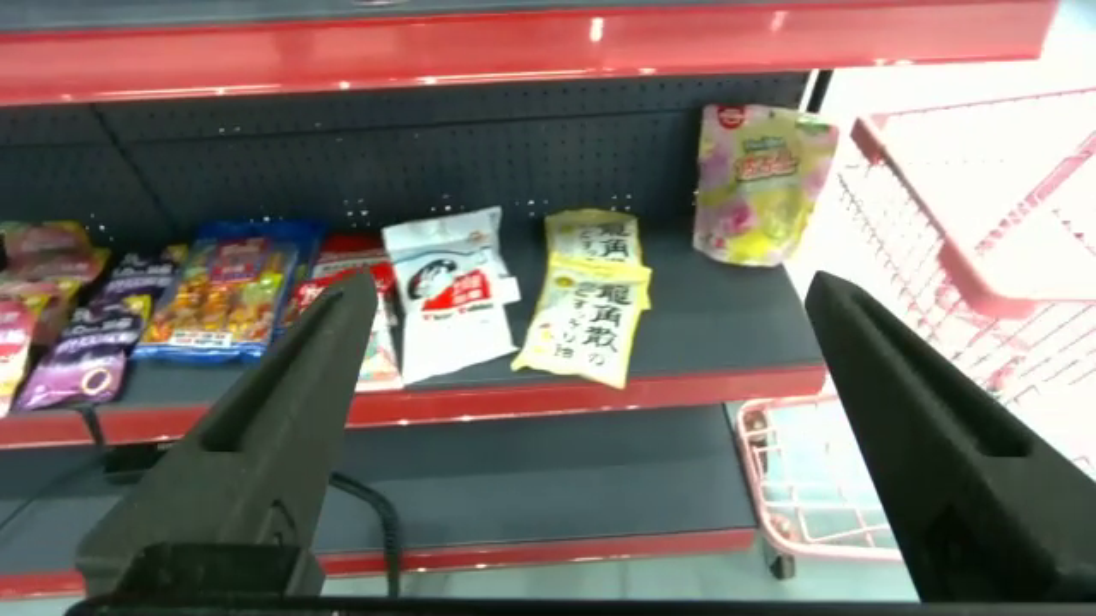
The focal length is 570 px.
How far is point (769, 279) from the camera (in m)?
0.775
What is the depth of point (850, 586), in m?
0.972
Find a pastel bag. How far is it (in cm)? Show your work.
Pixel: (766, 180)
Endpoints: (754, 265), (771, 107)
Size in the image = sqrt((771 - 754)^2 + (265 - 107)^2) = 159 px
Real size ≈ 20.3 cm
Distance from the camera = focal length * real size / size in the image = 570 * 20.3 / 159 = 72.8 cm
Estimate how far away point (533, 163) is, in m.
0.785
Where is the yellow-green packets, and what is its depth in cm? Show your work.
Pixel: (589, 308)
Endpoints: (537, 309), (636, 328)
Size in the image = sqrt((636 - 537)^2 + (328 - 309)^2) = 101 px
Real size ≈ 12.4 cm
Distance from the camera = focal length * real size / size in the image = 570 * 12.4 / 101 = 70.0 cm
